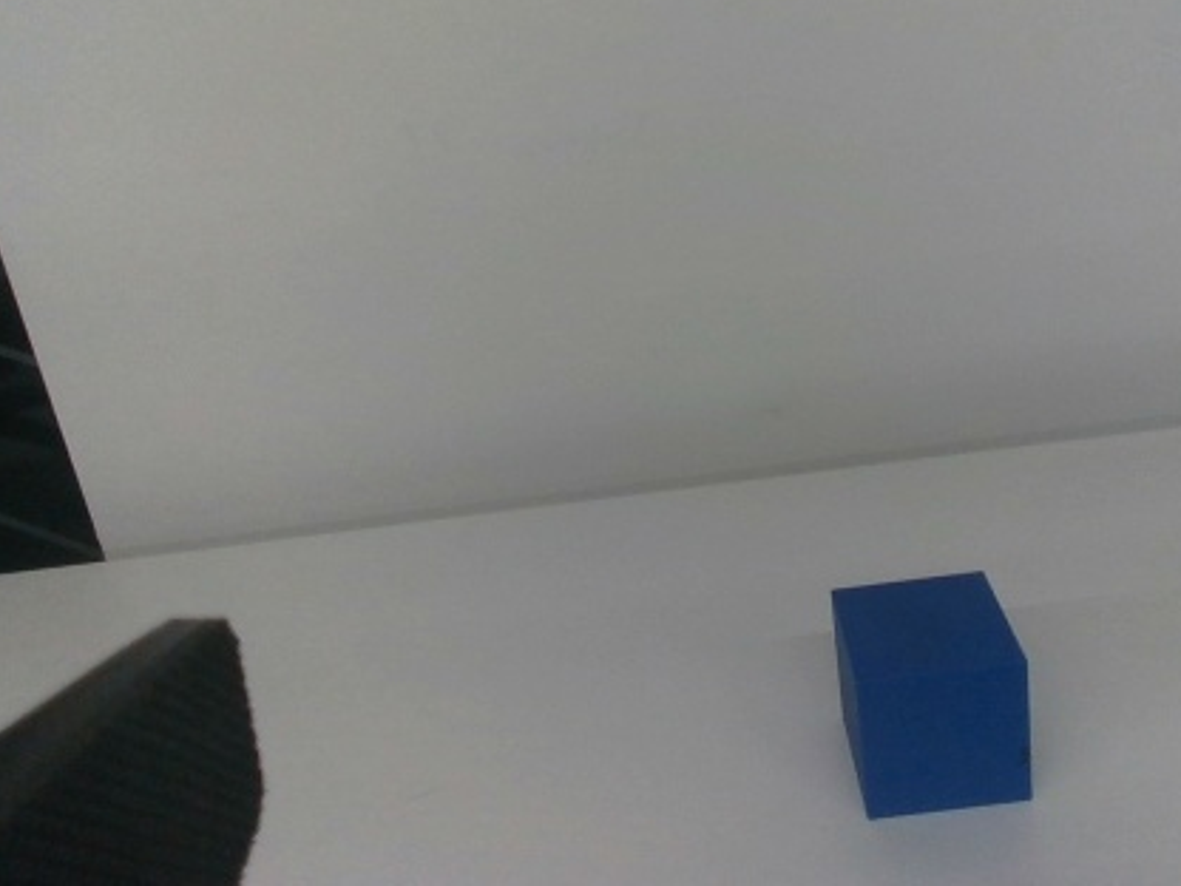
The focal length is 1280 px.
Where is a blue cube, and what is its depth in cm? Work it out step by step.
Position in the image: (932, 697)
Endpoints: (922, 580), (951, 812)
Apparent size = sqrt((951 - 922)^2 + (812 - 580)^2) = 234 px
Actual size: about 6.9 cm
Distance = focal length * actual size / apparent size = 1280 * 6.9 / 234 = 37.7 cm
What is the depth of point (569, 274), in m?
0.60
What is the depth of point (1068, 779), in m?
0.40
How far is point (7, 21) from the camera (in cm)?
54.5
